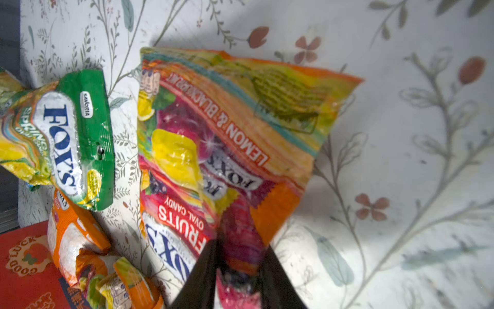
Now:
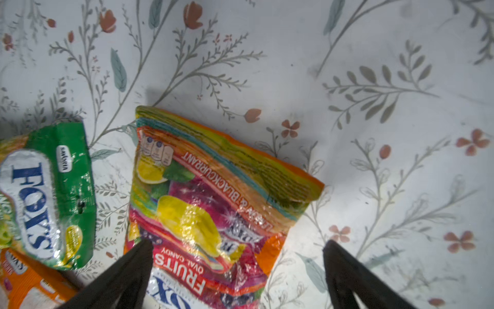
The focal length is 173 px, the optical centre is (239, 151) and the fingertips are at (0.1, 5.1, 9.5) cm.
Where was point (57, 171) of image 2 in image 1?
[80, 116]
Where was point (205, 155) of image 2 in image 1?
[189, 72]
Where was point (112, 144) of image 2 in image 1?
[124, 91]
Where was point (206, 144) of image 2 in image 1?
[193, 62]
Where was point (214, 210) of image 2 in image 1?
[193, 135]
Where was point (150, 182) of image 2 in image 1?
[144, 119]
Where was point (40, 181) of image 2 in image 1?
[65, 122]
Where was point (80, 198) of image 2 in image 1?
[100, 145]
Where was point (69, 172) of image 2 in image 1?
[90, 118]
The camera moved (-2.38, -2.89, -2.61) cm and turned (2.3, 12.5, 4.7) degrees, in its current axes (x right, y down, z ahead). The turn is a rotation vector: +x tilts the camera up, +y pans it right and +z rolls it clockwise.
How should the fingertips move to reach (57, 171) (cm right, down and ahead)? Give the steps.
In image 1: (80, 116)
Lens distortion: small
With the camera's turn undone = (80, 116) rotated by (-2.3, -12.5, -4.7) degrees = (-10, 133)
Parallax in x = -10 - 57 = -67 px
Pixels from centre = -10 - 239 = -249 px
Depth = (focal length · move right - pixels from centre · move ahead) / parallax = (173 · (-2.38) - (-249) · (-2.61)) / (-67) = (-411.74 - 649.89) / (-67) = -1061.63 / (-67) = 15.8 cm
Right of the camera = (x - centre x) · depth / focal length = (57 - 239) · 15.8 / 173 = -16.6 cm
Down from the camera = (y - centre y) · depth / focal length = (171 - 151) · 15.8 / 173 = 1.8 cm
Offset = (right, down, depth) - fingertips = (-16.6, 1.8, 15.8) - (0.1, 5.1, 9.5) = (-16.7, -3.3, 6.3) cm
Between the fingers? no
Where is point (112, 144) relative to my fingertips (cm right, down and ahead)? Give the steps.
In image 1: (124, 91)
Lens distortion: small
With the camera's turn undone = (124, 91) rotated by (-2.3, -12.5, -4.7) degrees = (56, 101)
Parallax in x = 56 - 112 = -56 px
Pixels from centre = 56 - 239 = -183 px
Depth = (focal length · move right - pixels from centre · move ahead) / parallax = (173 · (-2.38) - (-183) · (-2.61)) / (-56) = (-411.74 - 477.63) / (-56) = -889.37 / (-56) = 15.9 cm
Right of the camera = (x - centre x) · depth / focal length = (112 - 239) · 15.9 / 173 = -11.7 cm
Down from the camera = (y - centre y) · depth / focal length = (144 - 151) · 15.9 / 173 = -0.6 cm
Offset = (right, down, depth) - fingertips = (-11.7, -0.6, 15.9) - (0.1, 5.1, 9.5) = (-11.8, -5.7, 6.4) cm
Between the fingers? no
